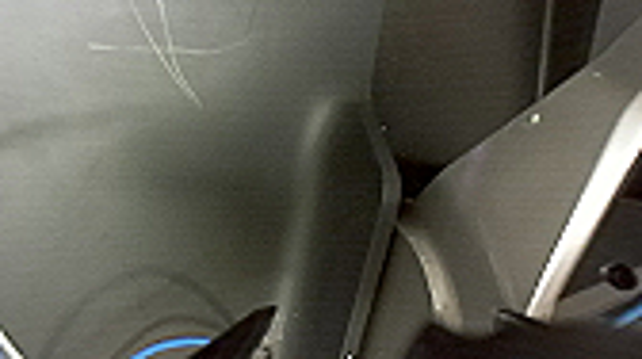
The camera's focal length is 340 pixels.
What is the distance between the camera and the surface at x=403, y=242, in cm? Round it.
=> It's roughly 17 centimeters from the lens.
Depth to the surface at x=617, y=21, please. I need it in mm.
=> The surface at x=617, y=21 sits about 278 millimeters away.
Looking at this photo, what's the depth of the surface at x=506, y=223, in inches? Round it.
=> Its depth is about 5 inches.
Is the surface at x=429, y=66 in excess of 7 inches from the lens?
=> Yes
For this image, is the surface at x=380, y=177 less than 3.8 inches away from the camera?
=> No
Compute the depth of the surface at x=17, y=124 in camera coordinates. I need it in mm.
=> Close to 147 millimeters.
